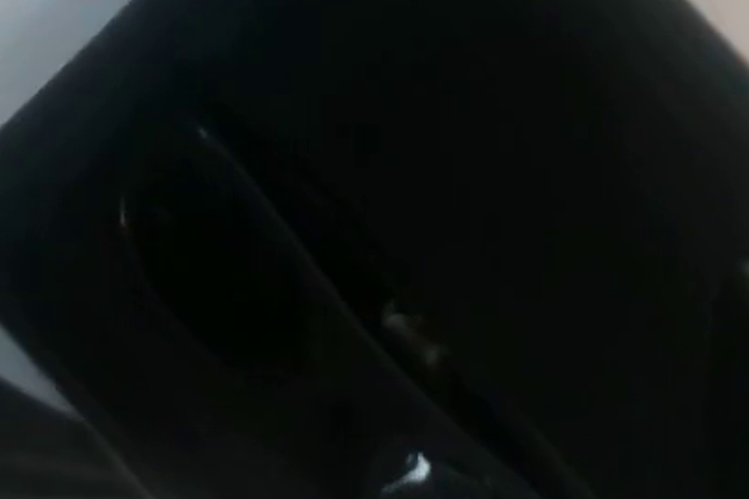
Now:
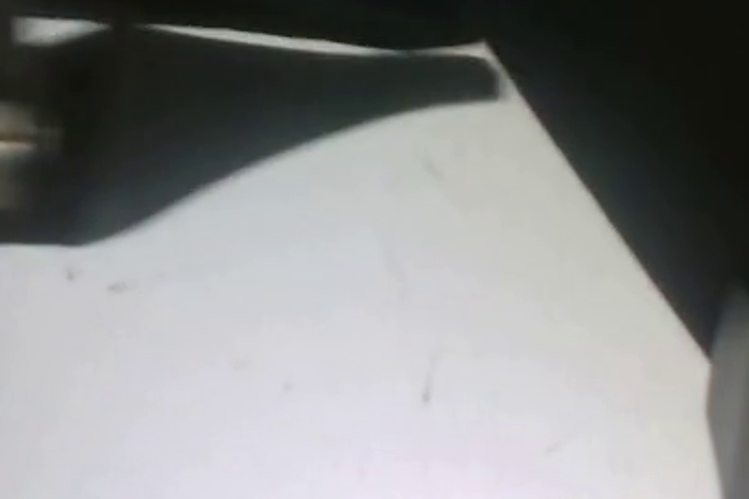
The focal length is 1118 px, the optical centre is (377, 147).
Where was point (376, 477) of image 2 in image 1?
out of view
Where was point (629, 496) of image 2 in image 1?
out of view
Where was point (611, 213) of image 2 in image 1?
out of view
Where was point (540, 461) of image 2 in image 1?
out of view
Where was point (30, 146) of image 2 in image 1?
out of view
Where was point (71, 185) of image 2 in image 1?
out of view
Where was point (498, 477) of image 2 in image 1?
out of view
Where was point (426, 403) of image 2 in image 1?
out of view
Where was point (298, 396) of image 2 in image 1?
out of view
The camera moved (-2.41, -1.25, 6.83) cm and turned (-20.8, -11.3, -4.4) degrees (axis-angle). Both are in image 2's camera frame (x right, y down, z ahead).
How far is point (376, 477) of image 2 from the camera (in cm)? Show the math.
Same point in image 1: out of view, so can't triangulate
Estimated depth ≈ 22.4 cm
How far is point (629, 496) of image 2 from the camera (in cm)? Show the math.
Same point in image 1: out of view, so can't triangulate
Estimated depth ≈ 20.4 cm
